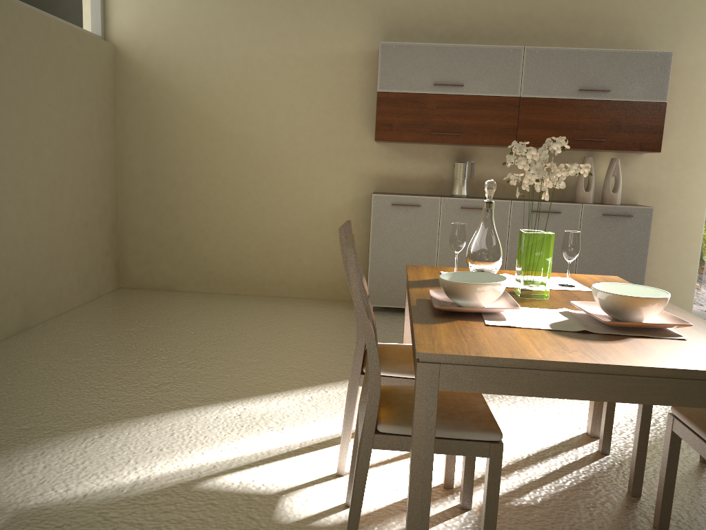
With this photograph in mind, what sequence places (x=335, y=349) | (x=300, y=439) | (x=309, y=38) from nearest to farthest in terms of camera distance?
1. (x=300, y=439)
2. (x=335, y=349)
3. (x=309, y=38)

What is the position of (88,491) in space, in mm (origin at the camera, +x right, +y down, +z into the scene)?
(-998, 853, 2309)

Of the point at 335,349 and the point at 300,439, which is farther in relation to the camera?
the point at 335,349

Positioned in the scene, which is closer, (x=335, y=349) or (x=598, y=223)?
(x=335, y=349)

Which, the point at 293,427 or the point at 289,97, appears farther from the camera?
the point at 289,97

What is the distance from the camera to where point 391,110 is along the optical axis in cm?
503

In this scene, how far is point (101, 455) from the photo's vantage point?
258cm

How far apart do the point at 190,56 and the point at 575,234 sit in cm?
410

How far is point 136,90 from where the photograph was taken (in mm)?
5483

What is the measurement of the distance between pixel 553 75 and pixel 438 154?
1120mm

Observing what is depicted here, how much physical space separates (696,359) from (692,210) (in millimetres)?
4291

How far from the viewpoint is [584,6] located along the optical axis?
5118 millimetres

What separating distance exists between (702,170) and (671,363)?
14.5ft

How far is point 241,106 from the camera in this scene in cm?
544

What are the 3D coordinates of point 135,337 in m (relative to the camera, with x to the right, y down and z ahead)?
(-1.51, 0.51, 4.26)

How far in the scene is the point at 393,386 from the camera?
2.21 metres

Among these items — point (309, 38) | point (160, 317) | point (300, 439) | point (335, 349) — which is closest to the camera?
point (300, 439)

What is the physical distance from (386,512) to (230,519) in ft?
1.85

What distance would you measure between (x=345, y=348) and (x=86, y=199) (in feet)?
8.42

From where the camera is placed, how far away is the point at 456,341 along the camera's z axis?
169 cm

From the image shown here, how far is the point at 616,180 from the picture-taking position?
5158mm

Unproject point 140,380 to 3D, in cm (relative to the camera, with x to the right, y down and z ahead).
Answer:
(-120, 65, 346)

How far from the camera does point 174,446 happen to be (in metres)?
2.69
